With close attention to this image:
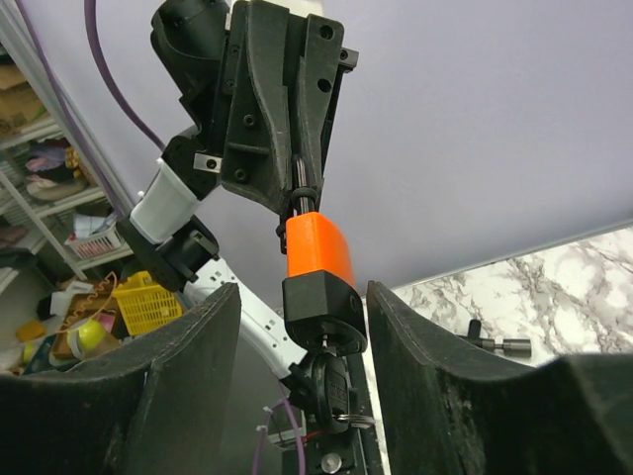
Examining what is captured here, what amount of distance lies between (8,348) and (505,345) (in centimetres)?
268.8

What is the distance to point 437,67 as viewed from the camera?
64.0 cm

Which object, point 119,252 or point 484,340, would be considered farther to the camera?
point 119,252

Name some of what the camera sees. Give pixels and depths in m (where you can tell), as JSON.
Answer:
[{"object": "padlock", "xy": [316, 252], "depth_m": 0.130}, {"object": "key", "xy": [331, 391]}]

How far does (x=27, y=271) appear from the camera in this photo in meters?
2.440

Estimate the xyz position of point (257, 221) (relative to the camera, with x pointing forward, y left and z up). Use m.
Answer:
(0.774, 0.122, 0.037)

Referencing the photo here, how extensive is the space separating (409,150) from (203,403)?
0.677 meters

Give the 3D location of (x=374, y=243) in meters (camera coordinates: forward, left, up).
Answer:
(0.819, -0.116, -0.009)

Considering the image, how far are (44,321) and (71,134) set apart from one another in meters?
2.356

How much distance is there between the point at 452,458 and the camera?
0.208 ft

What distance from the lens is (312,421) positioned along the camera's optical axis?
2.057 ft

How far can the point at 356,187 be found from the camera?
0.746m

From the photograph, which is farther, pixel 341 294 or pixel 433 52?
pixel 433 52

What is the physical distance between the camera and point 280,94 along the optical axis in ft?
0.625

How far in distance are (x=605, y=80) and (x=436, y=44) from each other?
0.320 metres

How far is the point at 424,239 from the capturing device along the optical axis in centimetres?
82.3

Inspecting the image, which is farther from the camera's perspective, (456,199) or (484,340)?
(456,199)

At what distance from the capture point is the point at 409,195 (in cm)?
76.4
